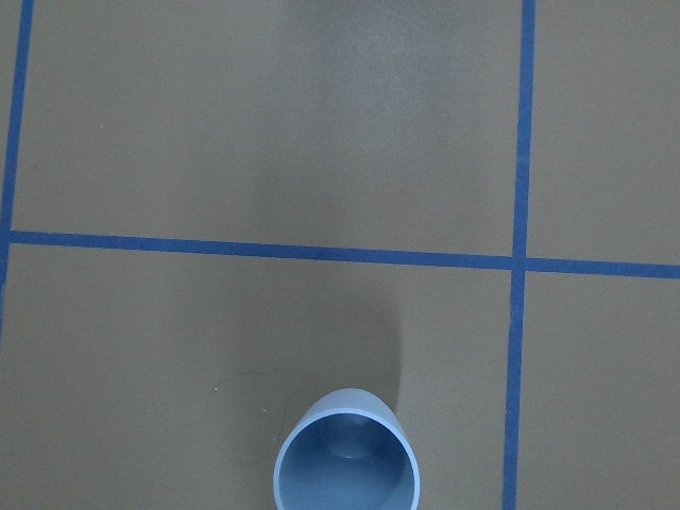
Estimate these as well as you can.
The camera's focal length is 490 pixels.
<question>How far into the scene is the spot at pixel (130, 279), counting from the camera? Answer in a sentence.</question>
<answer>The image puts the spot at pixel (130, 279) at a depth of 38cm.</answer>
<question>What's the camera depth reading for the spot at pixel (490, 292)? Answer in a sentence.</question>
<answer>The camera sees the spot at pixel (490, 292) at a depth of 37cm.</answer>
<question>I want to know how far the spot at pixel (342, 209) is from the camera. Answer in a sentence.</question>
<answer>The distance between the lens and the spot at pixel (342, 209) is 38cm.</answer>
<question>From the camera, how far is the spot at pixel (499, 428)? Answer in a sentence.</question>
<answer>The camera's distance to the spot at pixel (499, 428) comes out to 36cm.</answer>
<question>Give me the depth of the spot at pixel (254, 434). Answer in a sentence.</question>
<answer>The spot at pixel (254, 434) lies at roughly 37cm from the camera.</answer>
